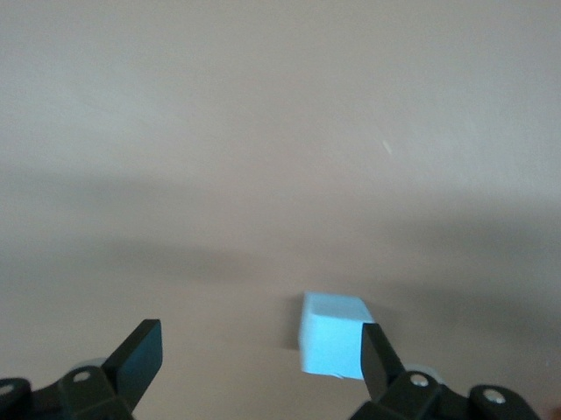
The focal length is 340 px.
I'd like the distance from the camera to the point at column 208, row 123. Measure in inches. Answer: 13.7 in
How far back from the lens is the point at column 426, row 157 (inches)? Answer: 13.7 in
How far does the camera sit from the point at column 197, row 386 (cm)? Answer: 38.4 cm
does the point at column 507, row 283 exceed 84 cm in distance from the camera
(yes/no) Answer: No
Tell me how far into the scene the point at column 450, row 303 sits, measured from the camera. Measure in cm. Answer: 36.7 cm
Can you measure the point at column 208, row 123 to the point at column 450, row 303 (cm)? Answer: 32.2 cm
